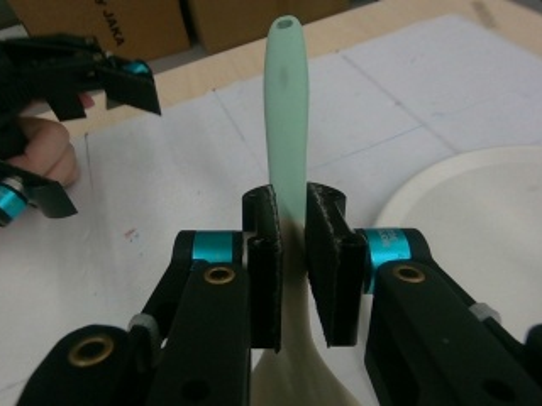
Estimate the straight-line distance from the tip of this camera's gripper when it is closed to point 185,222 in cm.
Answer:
14.8

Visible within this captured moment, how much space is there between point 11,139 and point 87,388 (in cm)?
23.6

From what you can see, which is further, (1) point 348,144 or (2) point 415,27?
(2) point 415,27

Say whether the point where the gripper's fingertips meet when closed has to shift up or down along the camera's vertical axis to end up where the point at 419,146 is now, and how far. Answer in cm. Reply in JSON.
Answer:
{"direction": "up", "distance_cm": 4.7}

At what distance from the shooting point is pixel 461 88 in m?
0.301

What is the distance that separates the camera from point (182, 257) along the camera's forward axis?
7.7 centimetres

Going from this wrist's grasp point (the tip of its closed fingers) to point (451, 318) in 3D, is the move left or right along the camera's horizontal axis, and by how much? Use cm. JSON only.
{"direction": "right", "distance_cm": 2.4}

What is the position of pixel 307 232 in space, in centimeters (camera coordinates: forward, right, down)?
(10.3, 1.0, 0.8)

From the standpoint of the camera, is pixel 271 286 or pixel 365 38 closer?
pixel 271 286

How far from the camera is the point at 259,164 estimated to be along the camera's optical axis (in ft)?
0.900

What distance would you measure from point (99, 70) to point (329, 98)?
0.599 feet

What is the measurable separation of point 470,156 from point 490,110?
0.069m

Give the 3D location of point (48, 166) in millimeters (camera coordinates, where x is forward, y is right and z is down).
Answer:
(240, -151, -25)

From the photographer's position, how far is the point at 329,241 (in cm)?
8.2

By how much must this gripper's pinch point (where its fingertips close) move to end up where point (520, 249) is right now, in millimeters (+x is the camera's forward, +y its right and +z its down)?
(79, 123, 17)

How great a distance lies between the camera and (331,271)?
0.263 ft

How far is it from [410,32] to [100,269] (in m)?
0.352

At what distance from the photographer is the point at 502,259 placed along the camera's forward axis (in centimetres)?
19.0

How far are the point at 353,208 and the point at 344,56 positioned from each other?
186mm

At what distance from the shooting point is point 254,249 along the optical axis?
7.5 cm

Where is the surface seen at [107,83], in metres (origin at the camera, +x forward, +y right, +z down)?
(0.218, -0.100, -0.073)

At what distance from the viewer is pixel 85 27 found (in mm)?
1475

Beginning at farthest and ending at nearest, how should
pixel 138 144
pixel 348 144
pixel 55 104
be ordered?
pixel 138 144
pixel 348 144
pixel 55 104

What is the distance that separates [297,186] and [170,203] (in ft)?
0.568

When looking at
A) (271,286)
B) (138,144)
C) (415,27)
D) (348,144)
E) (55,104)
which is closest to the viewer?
(271,286)

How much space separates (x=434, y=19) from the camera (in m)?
0.380

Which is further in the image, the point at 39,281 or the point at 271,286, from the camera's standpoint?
the point at 39,281
